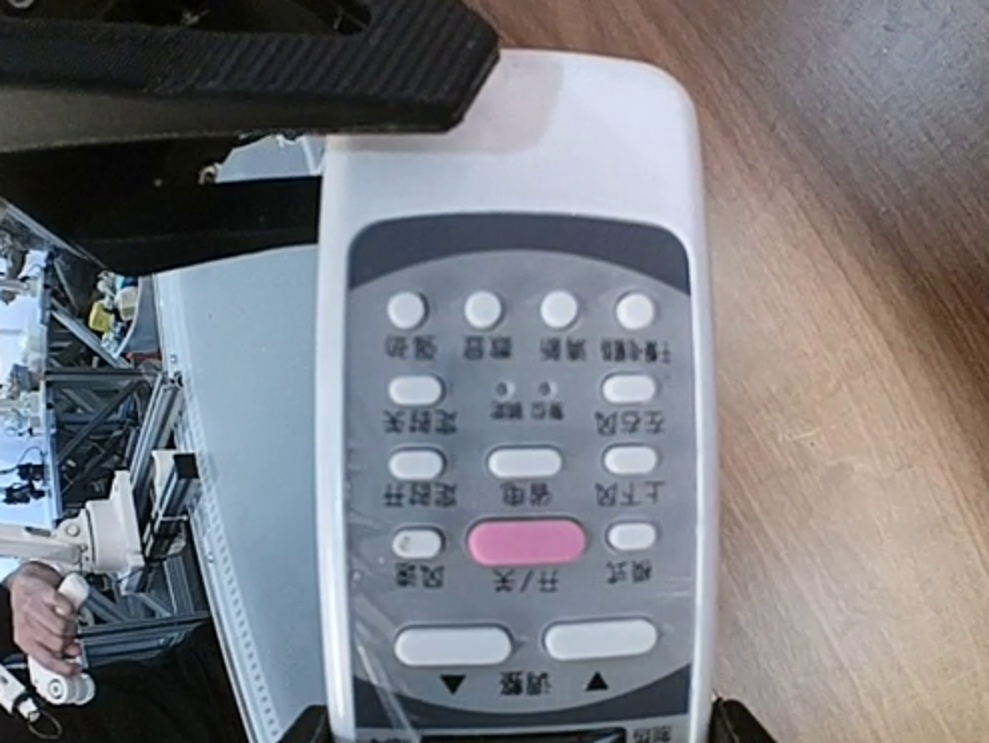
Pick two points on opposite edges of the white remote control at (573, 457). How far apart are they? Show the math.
Physical span ≈ 5.1 cm
Endpoints: (317, 457), (715, 457)
Span in pixels = 715 − 317 = 398 px
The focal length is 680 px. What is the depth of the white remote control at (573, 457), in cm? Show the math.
Depth = focal length × physical span / span in pixels = 680 × 5.1 / 398 = 8.7 cm
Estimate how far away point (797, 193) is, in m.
0.21
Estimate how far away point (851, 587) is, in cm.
19.3
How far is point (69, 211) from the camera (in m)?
0.10
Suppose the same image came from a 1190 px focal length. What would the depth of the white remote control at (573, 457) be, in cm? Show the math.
Depth = focal length × physical span / span in pixels = 1190 × 5.1 / 398 = 15.2 cm
